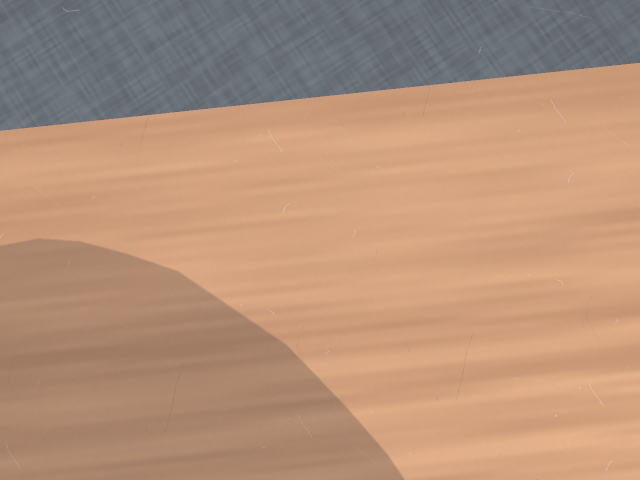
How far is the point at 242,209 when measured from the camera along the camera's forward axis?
0.290 meters

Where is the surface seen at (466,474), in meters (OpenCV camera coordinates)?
(0.026, 0.042, 0.282)

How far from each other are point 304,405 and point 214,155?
5.0cm

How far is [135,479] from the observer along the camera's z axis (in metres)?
0.282

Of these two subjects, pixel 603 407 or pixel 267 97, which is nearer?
pixel 603 407

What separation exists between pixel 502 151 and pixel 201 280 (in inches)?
2.40

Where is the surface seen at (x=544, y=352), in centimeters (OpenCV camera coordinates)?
(4.1, 2.1, 28.5)

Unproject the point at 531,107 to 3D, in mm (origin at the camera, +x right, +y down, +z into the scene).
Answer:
(40, -25, 292)

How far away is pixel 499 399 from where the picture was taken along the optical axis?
11.17 inches

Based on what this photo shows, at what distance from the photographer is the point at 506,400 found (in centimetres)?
28.4

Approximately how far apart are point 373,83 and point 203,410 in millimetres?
360

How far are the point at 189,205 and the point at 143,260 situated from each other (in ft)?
0.044

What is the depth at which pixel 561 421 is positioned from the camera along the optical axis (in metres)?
0.283

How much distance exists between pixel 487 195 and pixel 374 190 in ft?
0.069

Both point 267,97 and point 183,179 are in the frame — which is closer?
point 183,179

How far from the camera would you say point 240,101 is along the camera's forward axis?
0.629 m

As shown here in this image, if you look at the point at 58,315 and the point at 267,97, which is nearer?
the point at 58,315

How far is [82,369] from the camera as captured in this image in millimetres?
286

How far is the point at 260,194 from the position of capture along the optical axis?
0.290 meters

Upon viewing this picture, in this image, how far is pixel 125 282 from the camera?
0.945 feet
